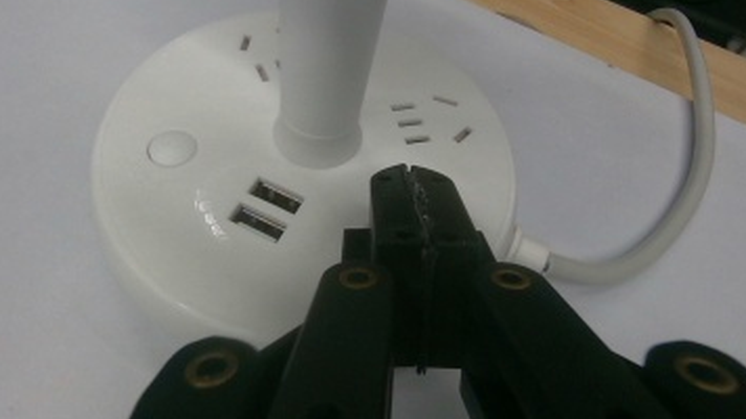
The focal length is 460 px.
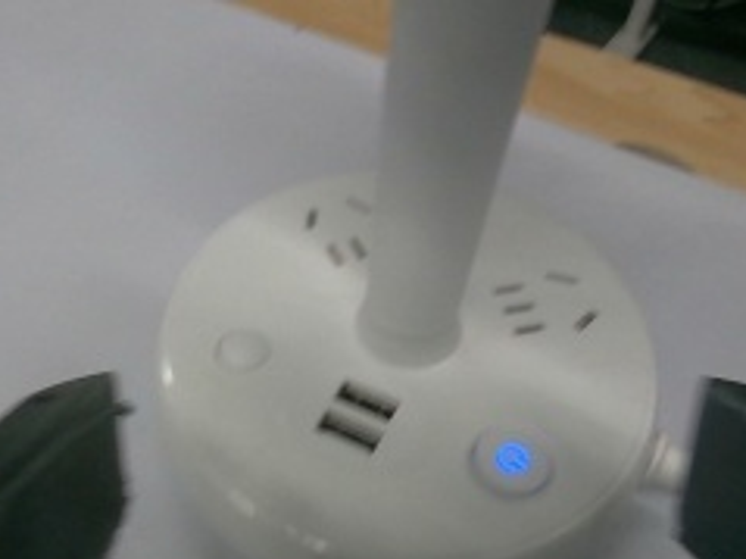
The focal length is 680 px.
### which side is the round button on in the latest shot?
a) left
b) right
b) right

